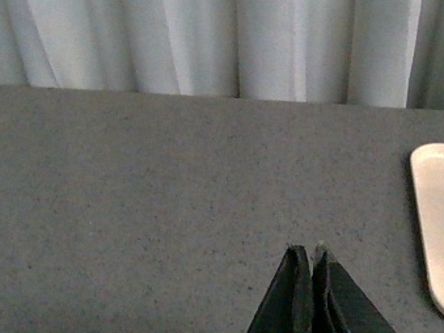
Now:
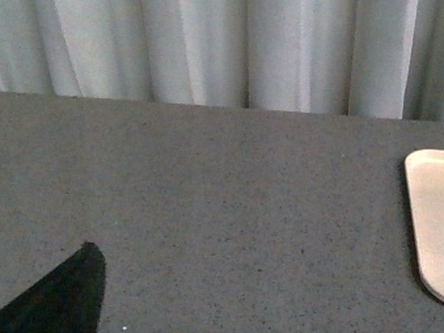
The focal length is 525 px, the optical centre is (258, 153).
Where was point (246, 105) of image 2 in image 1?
[237, 92]
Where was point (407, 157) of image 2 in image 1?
[413, 153]
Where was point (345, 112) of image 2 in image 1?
[344, 97]
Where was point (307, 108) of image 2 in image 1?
[302, 94]
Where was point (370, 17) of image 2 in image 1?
out of view
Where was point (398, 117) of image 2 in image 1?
[402, 105]
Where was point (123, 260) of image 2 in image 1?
[97, 278]
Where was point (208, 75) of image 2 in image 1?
[195, 63]
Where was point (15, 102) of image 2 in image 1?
out of view
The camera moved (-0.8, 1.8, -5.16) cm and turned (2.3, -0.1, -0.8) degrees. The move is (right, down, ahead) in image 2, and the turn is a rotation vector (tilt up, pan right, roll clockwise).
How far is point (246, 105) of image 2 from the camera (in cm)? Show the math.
In image 1: (237, 92)
Lens distortion: small
With the camera's turn undone = (237, 92) rotated by (-2.3, 0.1, 0.8) degrees = (239, 113)
Parallax in y = 113 - 105 = 8 px, too small to triangulate
Estimated depth: about 71.7 cm
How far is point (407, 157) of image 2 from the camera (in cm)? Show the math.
In image 1: (413, 153)
Lens distortion: small
With the camera's turn undone = (413, 153) rotated by (-2.3, 0.1, 0.8) degrees = (414, 176)
Parallax in y = 176 - 157 = 19 px
Pixels from centre = 176 - 153 = 23 px
Depth = (focal length * move down - pixels from centre * move ahead) / parallax = (525 * 1.8 - 23 * (-5.16)) / 19 = (945 - (-118.68)) / 19 = 1063.68 / 19 = 56.0 cm
